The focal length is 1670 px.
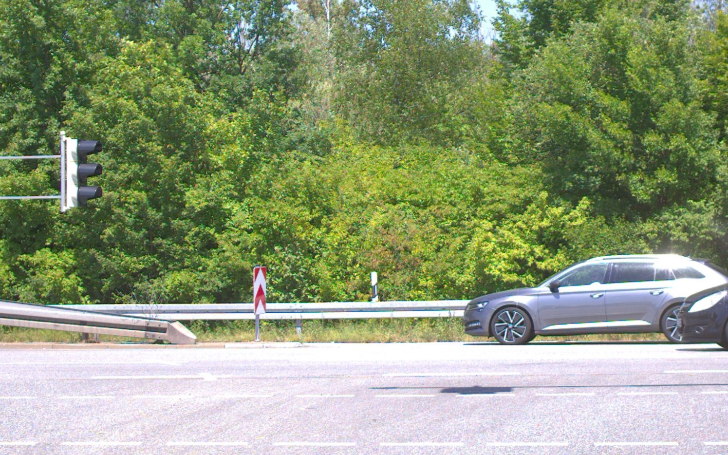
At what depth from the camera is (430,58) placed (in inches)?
1708

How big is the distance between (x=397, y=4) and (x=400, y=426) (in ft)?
107

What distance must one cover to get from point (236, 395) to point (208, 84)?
24394mm

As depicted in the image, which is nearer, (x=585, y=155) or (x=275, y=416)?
(x=275, y=416)

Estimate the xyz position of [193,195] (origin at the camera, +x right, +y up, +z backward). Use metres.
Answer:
(-3.71, 0.70, -36.32)

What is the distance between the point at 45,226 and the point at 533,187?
1088 centimetres

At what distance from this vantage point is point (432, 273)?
34.3 m

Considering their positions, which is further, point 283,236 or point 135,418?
point 283,236

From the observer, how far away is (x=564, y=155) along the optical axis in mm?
33940

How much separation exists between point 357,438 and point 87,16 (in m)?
28.2

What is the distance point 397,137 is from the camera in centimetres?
4538

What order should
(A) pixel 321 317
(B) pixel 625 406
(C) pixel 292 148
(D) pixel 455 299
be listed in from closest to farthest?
(B) pixel 625 406 → (D) pixel 455 299 → (A) pixel 321 317 → (C) pixel 292 148

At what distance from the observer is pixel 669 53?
1292 inches

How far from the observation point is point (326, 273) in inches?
1371

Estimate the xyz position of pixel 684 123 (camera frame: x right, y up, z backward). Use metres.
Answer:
(6.20, 2.01, -32.13)

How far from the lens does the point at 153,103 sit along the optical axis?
36.9m

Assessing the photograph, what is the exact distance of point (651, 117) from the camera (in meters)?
32.7

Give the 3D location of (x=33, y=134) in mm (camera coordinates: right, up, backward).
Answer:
(-7238, 2023, -36681)

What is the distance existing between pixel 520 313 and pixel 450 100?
58.4 feet

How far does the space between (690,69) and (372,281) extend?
7727 millimetres

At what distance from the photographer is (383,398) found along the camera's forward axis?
1422cm

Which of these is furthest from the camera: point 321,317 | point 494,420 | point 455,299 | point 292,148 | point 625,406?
point 292,148

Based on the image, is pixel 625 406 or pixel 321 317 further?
pixel 321 317
